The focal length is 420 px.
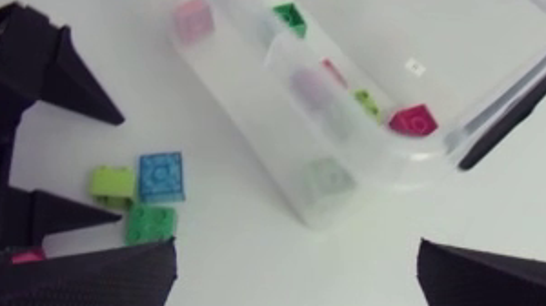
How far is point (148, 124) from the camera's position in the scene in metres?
0.327

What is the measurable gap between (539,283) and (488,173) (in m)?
0.316

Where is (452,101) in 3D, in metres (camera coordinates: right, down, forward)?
(0.138, -0.040, 0.297)

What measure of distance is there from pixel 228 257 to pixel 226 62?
0.172m

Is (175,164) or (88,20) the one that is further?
(88,20)

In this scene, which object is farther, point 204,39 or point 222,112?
point 204,39

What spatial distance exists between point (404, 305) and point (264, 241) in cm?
11.3

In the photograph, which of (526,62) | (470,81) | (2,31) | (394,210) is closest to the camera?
(2,31)

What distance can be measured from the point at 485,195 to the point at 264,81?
0.709 feet

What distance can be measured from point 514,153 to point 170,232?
12.20 inches

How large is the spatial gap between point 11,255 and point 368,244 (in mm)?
239

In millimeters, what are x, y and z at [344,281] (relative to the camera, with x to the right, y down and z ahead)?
(50, 92, 283)

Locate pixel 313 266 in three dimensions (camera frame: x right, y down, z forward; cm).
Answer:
(2.8, 8.1, 28.6)

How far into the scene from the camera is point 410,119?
0.324 m

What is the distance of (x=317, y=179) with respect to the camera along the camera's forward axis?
0.315m

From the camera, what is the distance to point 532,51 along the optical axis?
0.722 feet

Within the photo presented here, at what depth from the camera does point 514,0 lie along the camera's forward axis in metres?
0.217

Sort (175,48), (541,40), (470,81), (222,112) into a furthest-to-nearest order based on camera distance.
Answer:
(175,48)
(222,112)
(470,81)
(541,40)

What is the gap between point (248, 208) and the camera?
0.303m

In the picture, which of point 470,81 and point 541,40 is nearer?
point 541,40

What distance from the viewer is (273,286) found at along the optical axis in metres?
0.277

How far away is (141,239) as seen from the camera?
0.871ft

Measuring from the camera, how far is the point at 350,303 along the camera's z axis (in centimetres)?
27.5
